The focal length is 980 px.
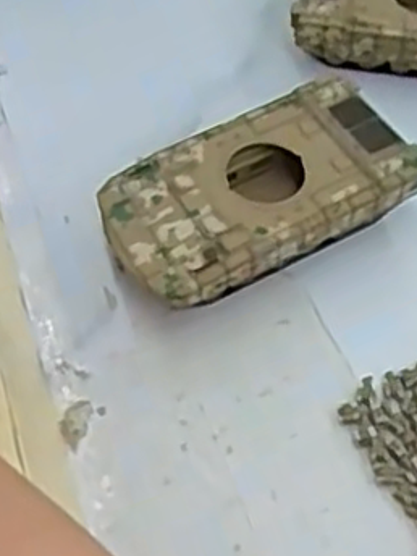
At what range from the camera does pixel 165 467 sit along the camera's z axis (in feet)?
0.924

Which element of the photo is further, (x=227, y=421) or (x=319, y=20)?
(x=319, y=20)

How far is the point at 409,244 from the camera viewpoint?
0.329m

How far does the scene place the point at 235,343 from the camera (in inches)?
12.05

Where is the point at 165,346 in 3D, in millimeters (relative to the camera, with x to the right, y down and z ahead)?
(-13, 21, 305)

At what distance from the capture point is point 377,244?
0.327m

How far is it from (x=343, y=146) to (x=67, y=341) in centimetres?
10.7

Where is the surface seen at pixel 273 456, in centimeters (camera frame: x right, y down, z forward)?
(1.8, 4.9, 28.4)

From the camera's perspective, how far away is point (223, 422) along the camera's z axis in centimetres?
29.0

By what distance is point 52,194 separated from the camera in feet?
1.114

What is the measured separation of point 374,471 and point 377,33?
152mm

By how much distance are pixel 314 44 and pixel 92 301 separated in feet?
0.416

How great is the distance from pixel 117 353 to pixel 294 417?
0.185 ft

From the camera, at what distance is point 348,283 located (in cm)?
31.9

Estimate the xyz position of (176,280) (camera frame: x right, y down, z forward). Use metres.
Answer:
(-0.009, 0.001, 0.291)

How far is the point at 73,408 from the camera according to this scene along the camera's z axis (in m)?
0.292

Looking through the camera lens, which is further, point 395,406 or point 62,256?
point 62,256

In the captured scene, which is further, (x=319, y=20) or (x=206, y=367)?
(x=319, y=20)

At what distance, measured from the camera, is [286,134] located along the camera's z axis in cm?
31.9

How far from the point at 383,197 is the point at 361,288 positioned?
0.031 meters
